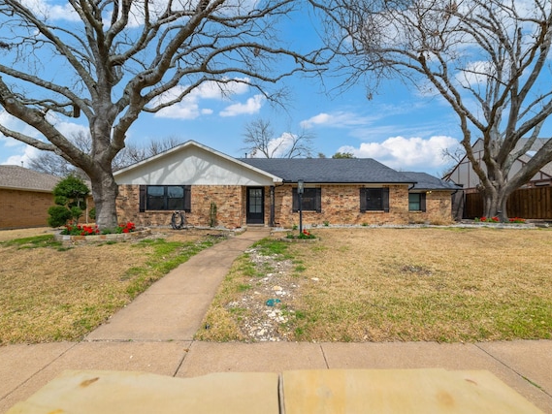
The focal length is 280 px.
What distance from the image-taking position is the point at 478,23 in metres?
11.2

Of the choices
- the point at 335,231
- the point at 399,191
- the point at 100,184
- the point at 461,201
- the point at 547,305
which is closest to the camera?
the point at 547,305

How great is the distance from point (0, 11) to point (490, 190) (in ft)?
77.1

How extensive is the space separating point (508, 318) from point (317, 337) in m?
2.29

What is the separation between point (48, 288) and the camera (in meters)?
4.36

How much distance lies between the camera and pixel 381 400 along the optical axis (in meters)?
1.65

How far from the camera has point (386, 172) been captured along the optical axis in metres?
16.3

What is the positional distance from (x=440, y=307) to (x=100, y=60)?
12.7 m

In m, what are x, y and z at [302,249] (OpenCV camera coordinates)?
(0.72, 1.19, 7.89)

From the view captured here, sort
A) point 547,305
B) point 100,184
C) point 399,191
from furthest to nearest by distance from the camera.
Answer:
point 399,191 → point 100,184 → point 547,305

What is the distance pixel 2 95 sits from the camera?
7489 mm

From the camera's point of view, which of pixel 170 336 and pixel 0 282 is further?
pixel 0 282

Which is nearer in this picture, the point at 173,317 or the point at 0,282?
the point at 173,317

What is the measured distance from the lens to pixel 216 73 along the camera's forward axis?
11.3 metres

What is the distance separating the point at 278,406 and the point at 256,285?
3039 millimetres

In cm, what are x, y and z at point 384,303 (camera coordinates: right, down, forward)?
(141, 126, 370)

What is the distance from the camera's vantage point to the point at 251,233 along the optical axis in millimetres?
12646

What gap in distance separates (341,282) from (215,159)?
11.4 metres

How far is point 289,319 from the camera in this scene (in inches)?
130

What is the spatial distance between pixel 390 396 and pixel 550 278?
5111 millimetres

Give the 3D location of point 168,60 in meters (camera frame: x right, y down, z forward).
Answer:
(-3.36, -4.56, 8.72)

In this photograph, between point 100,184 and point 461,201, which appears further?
point 461,201

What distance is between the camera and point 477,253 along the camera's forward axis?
726 cm
